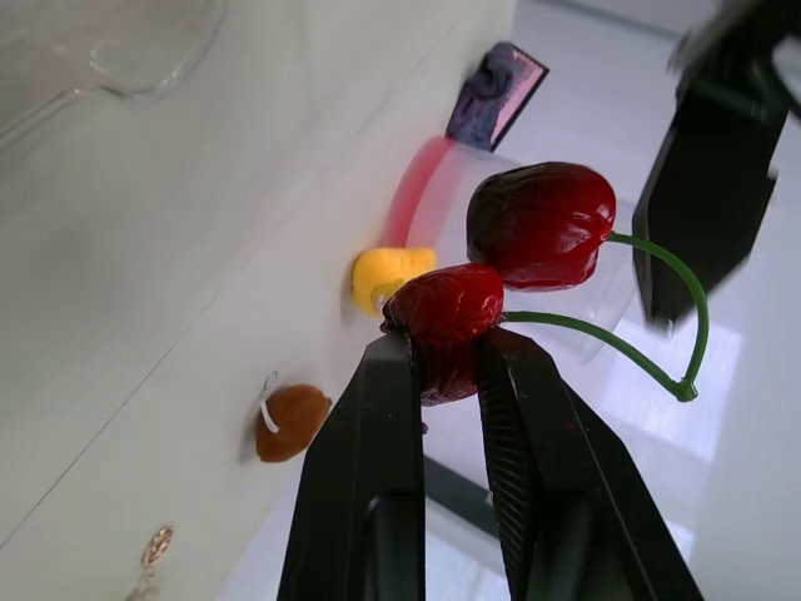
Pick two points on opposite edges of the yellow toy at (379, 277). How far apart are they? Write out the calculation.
Actual size ~ 8.4 cm
Edges: (354, 300), (412, 248)
Size in the image = sqrt((412 - 354)**2 + (300 - 248)**2) = 78 px
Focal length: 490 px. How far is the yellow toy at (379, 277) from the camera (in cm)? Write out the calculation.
Depth = focal length * actual size / size in the image = 490 * 8.4 / 78 = 52.8 cm
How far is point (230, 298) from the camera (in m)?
0.32
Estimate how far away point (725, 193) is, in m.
0.12
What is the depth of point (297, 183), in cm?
34.1
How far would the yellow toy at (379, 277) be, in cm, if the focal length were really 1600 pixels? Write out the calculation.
Depth = focal length * actual size / size in the image = 1600 * 8.4 / 78 = 172.3 cm
